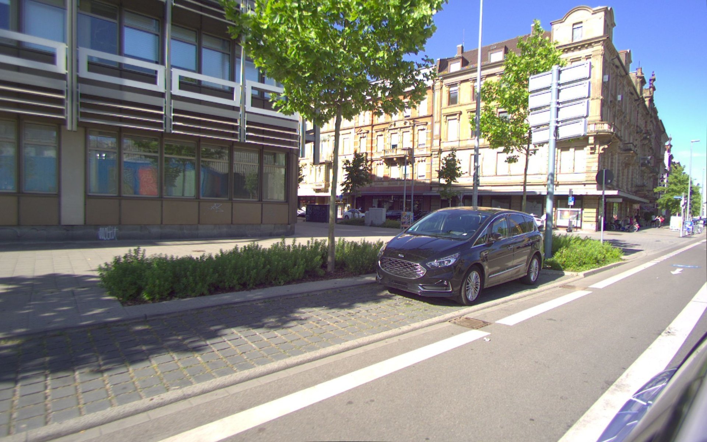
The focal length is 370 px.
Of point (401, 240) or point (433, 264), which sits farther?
point (401, 240)

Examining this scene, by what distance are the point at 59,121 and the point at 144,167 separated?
20.9 ft

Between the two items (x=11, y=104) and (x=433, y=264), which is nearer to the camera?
(x=433, y=264)

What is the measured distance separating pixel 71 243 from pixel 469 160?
36.4 meters

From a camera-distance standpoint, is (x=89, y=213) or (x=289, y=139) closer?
(x=89, y=213)

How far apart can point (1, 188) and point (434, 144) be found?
37894 mm

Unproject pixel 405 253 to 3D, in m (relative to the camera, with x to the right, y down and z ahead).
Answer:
(0.97, 0.60, 6.30)

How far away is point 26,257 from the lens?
27.6ft

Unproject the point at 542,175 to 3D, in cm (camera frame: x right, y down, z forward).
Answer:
(1853, -377, 3490)

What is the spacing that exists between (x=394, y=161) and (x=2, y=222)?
39.7 m

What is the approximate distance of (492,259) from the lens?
21.7ft

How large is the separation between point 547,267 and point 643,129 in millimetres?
52232

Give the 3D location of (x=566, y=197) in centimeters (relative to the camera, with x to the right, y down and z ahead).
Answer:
(1991, -172, 3339)

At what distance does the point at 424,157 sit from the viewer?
43218 mm

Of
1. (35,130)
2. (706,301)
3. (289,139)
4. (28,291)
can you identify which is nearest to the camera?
(28,291)

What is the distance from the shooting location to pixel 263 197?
15230mm

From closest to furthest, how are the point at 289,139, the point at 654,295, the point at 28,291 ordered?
the point at 28,291, the point at 654,295, the point at 289,139

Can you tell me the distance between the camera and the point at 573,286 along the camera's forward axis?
26.7 feet

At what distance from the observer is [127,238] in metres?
12.4

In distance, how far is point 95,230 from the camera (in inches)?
467

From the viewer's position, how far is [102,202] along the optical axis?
11876 mm

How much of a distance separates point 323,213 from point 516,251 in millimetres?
27989

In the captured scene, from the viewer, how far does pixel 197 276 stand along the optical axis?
5.89 m
